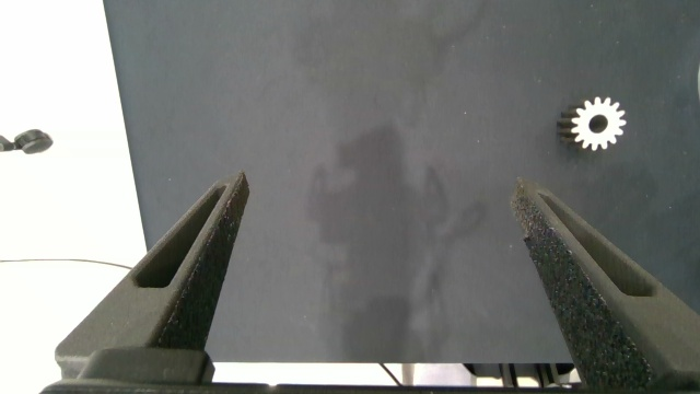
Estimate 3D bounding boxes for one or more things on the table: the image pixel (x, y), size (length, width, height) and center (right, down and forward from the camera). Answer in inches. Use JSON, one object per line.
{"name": "white gear", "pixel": [581, 129], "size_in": [2.0, 1.5, 1.0], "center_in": [8.1, -2.3, 11.7]}

